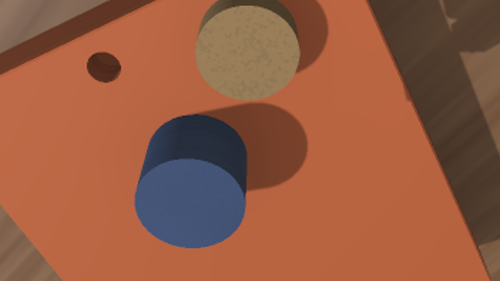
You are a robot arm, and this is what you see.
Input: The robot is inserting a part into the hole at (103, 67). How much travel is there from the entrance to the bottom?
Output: 0.010 metres
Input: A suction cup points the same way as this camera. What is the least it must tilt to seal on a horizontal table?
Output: 32°
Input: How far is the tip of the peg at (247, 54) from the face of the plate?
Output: 0.009 metres
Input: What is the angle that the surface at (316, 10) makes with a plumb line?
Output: 90°
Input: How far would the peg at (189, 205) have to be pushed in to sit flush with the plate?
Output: 0.021 metres
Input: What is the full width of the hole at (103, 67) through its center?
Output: 0.009 metres
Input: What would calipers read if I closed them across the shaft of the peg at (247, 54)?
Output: 0.024 metres
